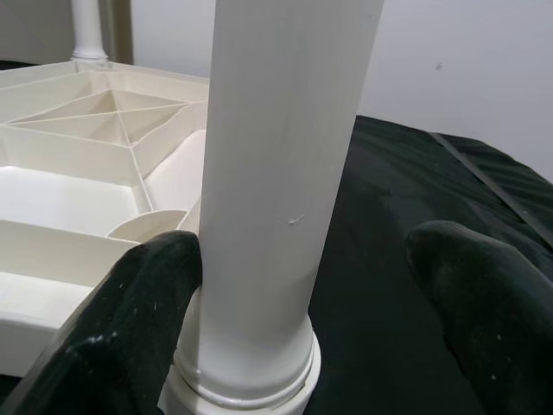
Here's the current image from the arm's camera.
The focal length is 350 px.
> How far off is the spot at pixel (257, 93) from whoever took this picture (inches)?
It's 2.8 inches away.
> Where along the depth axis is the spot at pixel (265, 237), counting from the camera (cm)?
Looks like 8.5 centimetres.
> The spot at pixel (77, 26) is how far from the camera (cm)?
Its depth is about 49.9 centimetres.
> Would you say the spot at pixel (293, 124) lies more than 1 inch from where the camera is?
Yes
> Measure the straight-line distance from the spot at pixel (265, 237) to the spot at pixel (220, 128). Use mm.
It comes to 28 millimetres.
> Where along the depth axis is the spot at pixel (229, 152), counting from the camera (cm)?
7.8 centimetres.
